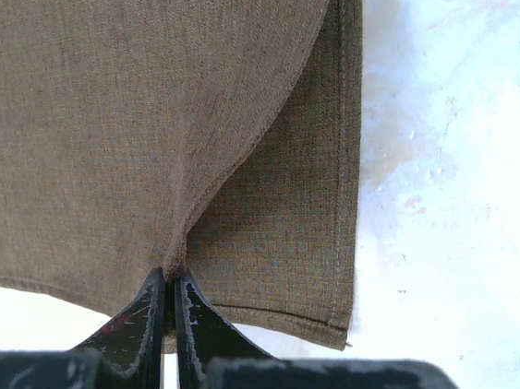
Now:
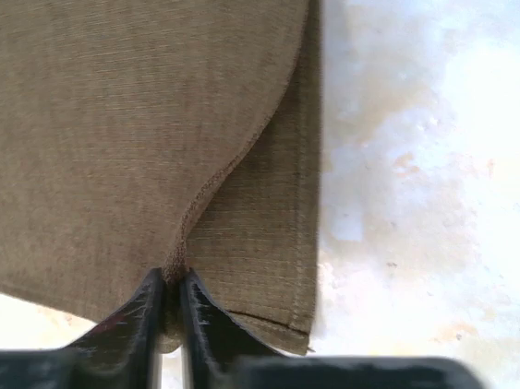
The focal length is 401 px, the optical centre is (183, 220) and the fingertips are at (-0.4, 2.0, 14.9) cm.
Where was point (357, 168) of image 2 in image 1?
[373, 207]
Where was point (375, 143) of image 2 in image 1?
[388, 186]
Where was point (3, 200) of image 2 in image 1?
[55, 206]
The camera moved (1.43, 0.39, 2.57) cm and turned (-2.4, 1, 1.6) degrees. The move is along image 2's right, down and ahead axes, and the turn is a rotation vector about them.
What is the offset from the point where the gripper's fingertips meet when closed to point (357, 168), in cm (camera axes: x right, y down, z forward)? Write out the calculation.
In image 1: (373, 207)
Lens distortion: small
Corrected for the turn = (373, 207) rotated by (2.4, -1, -1.6) degrees = (364, 185)
Parallax in y = 185 - 168 = 17 px
Pixels from centre = 185 - 220 = -35 px
Depth = (focal length * move down - pixels from centre * move ahead) / parallax = (401 * 0.39 - (-35) * 2.57) / 17 = (156.39 - (-89.95)) / 17 = 246.34 / 17 = 14.5 cm
Right of the camera = (x - centre x) * depth / focal length = (357 - 183) * 14.5 / 401 = 6.3 cm
Down from the camera = (y - centre y) * depth / focal length = (168 - 220) * 14.5 / 401 = -1.9 cm
Offset = (right, down, depth) - fingertips = (6.3, -1.9, 14.5) - (-0.4, 2.0, 14.9) = (6.7, -3.9, -0.4) cm
Would the fingertips close on that exact spot? no
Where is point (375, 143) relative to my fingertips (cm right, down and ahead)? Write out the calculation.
In image 1: (388, 186)
Lens distortion: small
Corrected for the turn = (388, 186) rotated by (2.4, -1, -1.6) degrees = (379, 164)
Parallax in y = 164 - 143 = 21 px
Pixels from centre = 164 - 220 = -56 px
Depth = (focal length * move down - pixels from centre * move ahead) / parallax = (401 * 0.39 - (-56) * 2.57) / 21 = (156.39 - (-143.92)) / 21 = 300.31 / 21 = 14.3 cm
Right of the camera = (x - centre x) * depth / focal length = (375 - 183) * 14.3 / 401 = 6.8 cm
Down from the camera = (y - centre y) * depth / focal length = (143 - 220) * 14.3 / 401 = -2.7 cm
Offset = (right, down, depth) - fingertips = (6.8, -2.7, 14.3) - (-0.4, 2.0, 14.9) = (7.2, -4.7, -0.6) cm
Would the fingertips close on that exact spot? no
